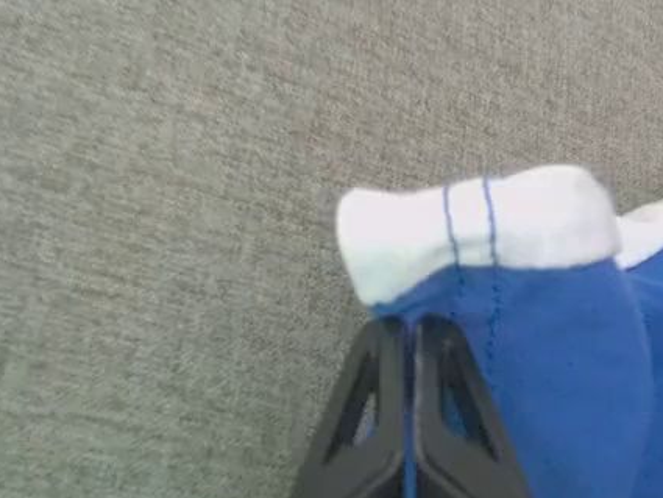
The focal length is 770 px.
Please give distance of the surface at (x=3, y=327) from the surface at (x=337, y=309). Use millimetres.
about 56mm
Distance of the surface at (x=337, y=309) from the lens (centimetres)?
about 15cm
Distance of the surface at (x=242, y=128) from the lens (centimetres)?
about 15cm
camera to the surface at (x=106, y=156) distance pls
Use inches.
about 6in
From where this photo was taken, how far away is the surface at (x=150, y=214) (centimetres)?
about 14cm
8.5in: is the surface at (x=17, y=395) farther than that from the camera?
no
